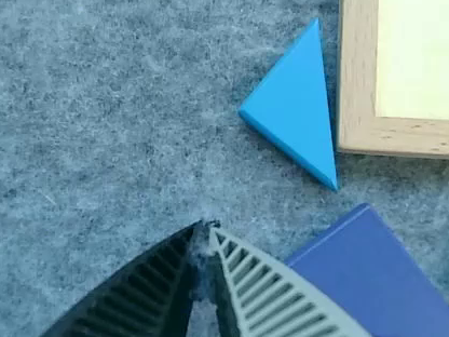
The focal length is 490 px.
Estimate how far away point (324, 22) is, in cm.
13.9
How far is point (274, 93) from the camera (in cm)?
12.8
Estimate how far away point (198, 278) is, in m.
0.116
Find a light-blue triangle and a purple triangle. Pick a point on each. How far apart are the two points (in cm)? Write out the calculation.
Light-blue triangle: at (286, 108), depth ≈ 12.7 cm
Purple triangle: at (357, 263), depth ≈ 12.0 cm
Offset in the image plane ≈ 4.2 cm
Depth offset = 12.7 − 12.0 = 0.7 cm
Distance = √(offset in the image plane² + depth offset²) = √(4.2² + 0.7²) = 4.3 cm
